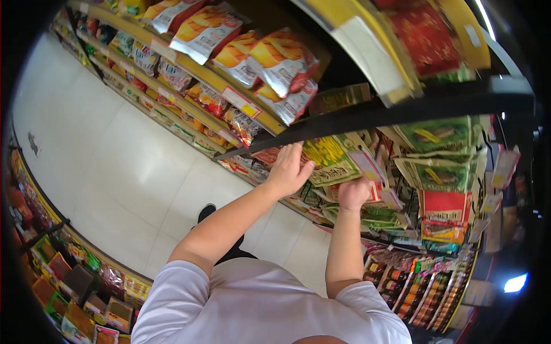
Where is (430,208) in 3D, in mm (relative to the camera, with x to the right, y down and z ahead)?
(426, 102, 340)

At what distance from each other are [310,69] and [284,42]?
2.71 inches

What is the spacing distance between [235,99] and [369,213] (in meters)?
0.63

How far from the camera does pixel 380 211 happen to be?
60.0 centimetres

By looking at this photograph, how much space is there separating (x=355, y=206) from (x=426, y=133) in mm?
238

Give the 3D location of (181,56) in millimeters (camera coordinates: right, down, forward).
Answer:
(-198, -240, 269)

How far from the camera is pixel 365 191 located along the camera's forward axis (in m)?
0.36

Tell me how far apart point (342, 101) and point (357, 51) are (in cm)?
27.2

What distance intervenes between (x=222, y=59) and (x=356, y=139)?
0.30 metres

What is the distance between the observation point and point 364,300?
0.845ft

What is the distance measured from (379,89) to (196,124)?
29.56 inches

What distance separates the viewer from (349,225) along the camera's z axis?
39.1 cm

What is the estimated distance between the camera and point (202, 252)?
0.925ft

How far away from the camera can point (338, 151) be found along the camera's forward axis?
36.7cm

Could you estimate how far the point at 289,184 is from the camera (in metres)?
0.39

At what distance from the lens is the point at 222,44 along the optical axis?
25.1cm

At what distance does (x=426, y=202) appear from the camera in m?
0.35

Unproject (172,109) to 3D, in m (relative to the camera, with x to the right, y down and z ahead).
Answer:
(-0.489, -0.291, 0.688)
